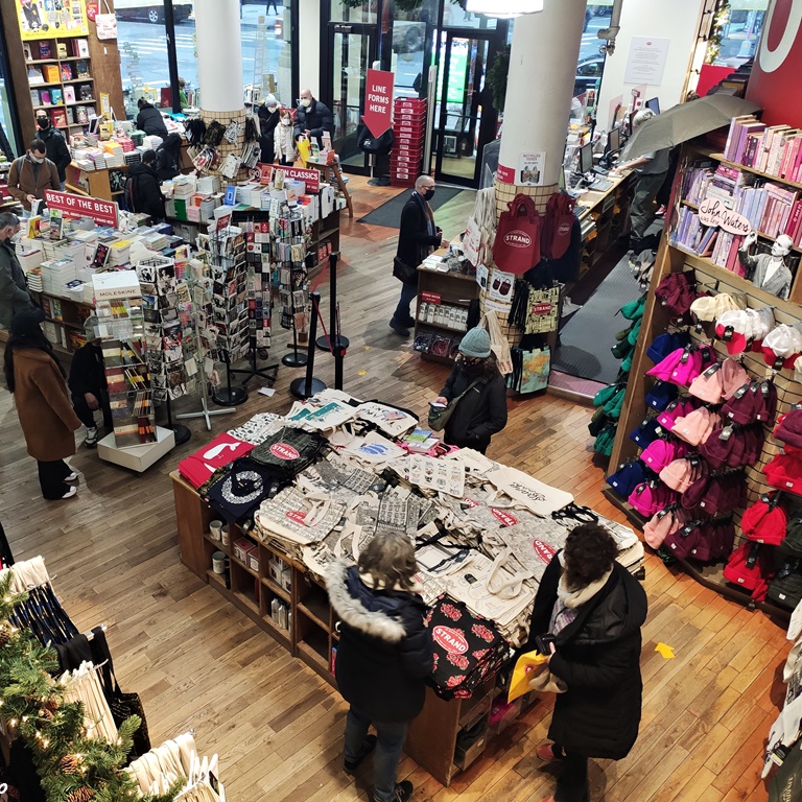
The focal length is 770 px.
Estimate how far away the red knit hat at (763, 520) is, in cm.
478.5
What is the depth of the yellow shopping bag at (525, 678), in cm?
354.1
